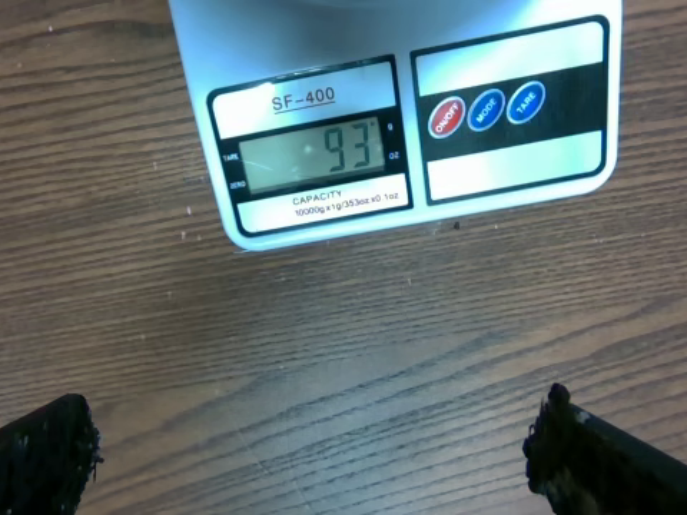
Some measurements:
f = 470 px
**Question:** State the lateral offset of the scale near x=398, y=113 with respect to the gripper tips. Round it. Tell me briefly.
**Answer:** Probably 3 centimeters to the right.

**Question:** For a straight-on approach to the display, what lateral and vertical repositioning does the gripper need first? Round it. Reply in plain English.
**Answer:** Needs 0 centimeters to the right and 3 centimeters up to point at the display.

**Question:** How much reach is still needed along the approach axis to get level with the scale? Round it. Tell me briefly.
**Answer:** 10 centimeters along the approach axis.

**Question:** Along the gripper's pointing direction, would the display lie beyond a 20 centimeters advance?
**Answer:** no

